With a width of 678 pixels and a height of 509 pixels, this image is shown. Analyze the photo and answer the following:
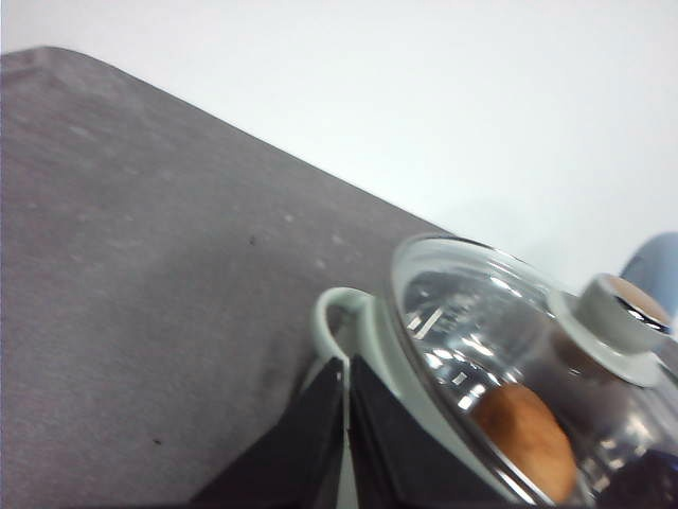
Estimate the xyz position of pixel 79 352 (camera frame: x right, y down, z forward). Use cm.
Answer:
(-17.2, 6.2, 30.6)

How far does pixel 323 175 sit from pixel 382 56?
0.634 feet

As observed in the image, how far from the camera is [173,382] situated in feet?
1.05

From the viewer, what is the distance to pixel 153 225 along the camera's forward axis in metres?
0.45

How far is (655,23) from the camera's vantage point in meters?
0.68

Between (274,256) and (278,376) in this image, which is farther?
(274,256)

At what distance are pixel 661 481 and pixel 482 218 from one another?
1.797ft

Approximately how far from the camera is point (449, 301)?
0.37 metres

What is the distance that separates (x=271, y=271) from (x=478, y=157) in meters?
0.43

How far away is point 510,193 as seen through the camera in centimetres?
79.3

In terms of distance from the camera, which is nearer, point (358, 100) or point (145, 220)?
point (145, 220)

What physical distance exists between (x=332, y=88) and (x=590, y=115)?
0.39 metres

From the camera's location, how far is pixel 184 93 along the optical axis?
712 mm

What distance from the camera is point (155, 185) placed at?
0.50 metres

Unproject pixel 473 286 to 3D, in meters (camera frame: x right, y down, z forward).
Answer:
(0.093, 0.026, 0.371)

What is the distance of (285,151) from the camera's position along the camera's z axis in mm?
755

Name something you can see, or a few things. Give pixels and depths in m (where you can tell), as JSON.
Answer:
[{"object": "glass lid", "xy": [477, 330]}, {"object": "potato", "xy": [528, 436], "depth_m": 0.282}]

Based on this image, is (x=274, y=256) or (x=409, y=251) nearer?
(x=409, y=251)
